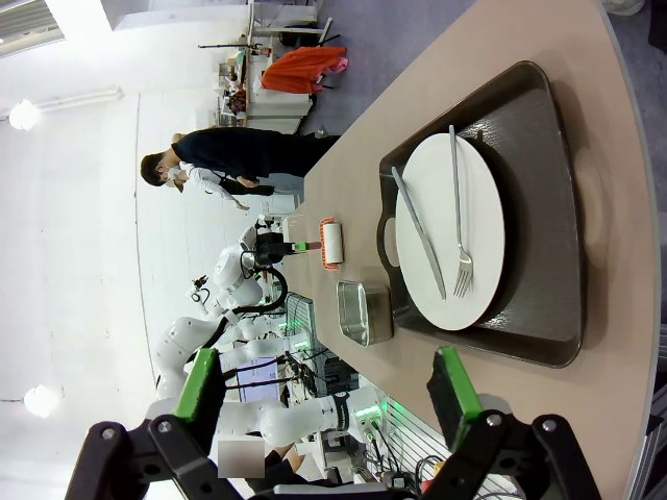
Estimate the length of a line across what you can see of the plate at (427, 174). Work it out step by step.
Real size ≈ 23.5 cm
Opposite edges: (450, 150), (450, 329)
Apparent size = 329 − 150 = 179 px
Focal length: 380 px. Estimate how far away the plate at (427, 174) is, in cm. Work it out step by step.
Depth = focal length × real size ÷ apparent size = 380 × 23.5 ÷ 179 = 49.9 cm
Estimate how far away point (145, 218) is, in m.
3.729
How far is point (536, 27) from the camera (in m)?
0.300
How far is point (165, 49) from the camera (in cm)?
335.4
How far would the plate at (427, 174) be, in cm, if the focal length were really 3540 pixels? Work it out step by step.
Depth = focal length × real size ÷ apparent size = 3540 × 23.5 ÷ 179 = 464.7 cm
